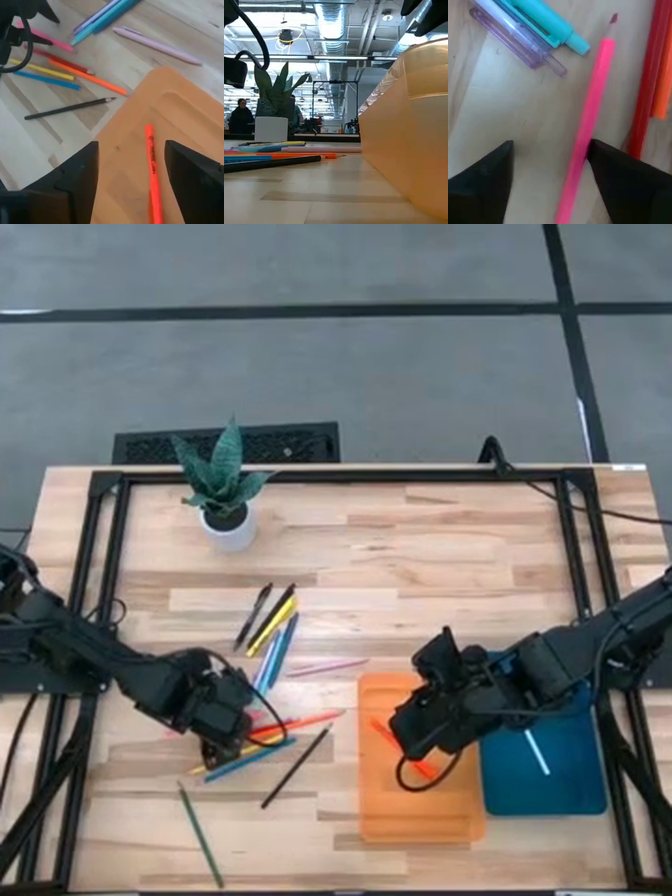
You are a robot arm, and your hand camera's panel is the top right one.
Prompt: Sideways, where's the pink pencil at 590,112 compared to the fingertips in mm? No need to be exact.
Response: Right: 17 millimeters.

